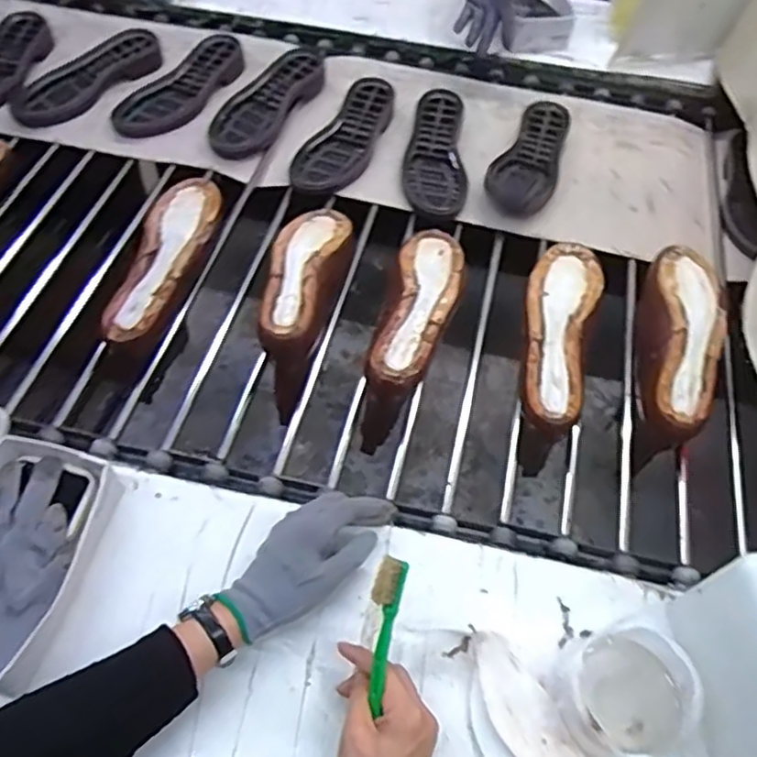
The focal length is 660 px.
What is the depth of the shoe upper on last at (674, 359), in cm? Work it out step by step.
Endpoints: (679, 246), (675, 448)
Real span ≈ 22.8 cm
Span in pixels = √((679 − 675)² + (448 − 246)²) = 202 px
Distance = focal length × real span ÷ span in pixels = 660 × 22.8 ÷ 202 = 74.5 cm
